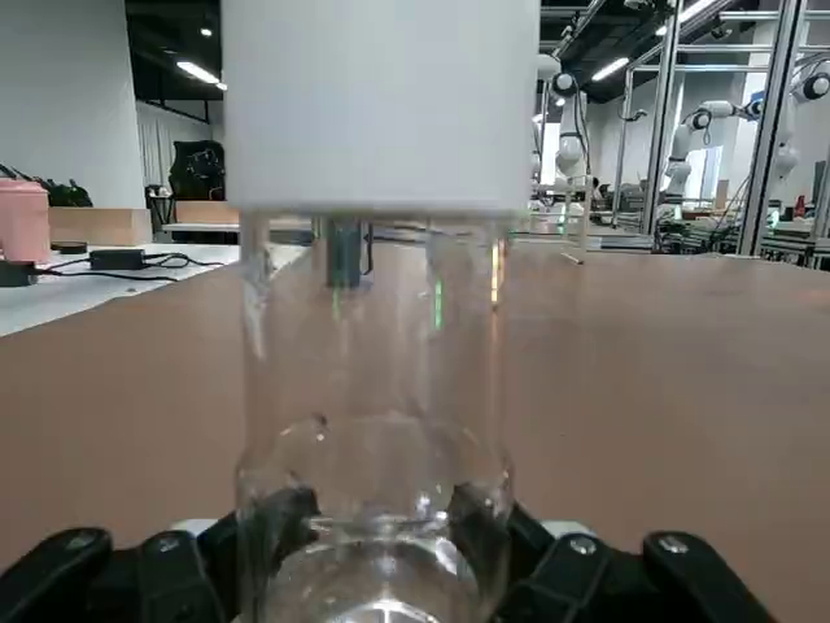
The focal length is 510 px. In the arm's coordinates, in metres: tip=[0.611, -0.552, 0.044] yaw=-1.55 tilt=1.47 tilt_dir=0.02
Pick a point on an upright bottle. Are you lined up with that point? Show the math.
Upright bottle: at (372, 440)
Where the gripper would land if lowered vertically: (391, 605)
Offset right in the picture ≈ 0.001 m
Offset up in the picture ≈ -0.058 m (measured parallel to the ground, though from here the point appears above the landing spot)
Picture right, in the arm's axes = (cos(yaw), sin(yaw)) = (cos(-1.55), sin(-1.55)) = (0.021, -1.000)
Picture up, in the arm's axes = (-sin(yaw), cos(yaw)) = (1.000, 0.021)
Move = offset right · picture right + offset up · picture up = 0.001 · (0.021, -1.000) + (-0.058) · (1.000, 0.021) = (-0.058, -0.002) m
Target = tip + move = (0.611, -0.552) + (-0.058, -0.002) = (0.553, -0.554) m
Length of the move = √((-0.058)² + (-0.002)²) = 0.058 m
Lined up (within 0.02 m)? 0.058 ≥ 0.02, so no
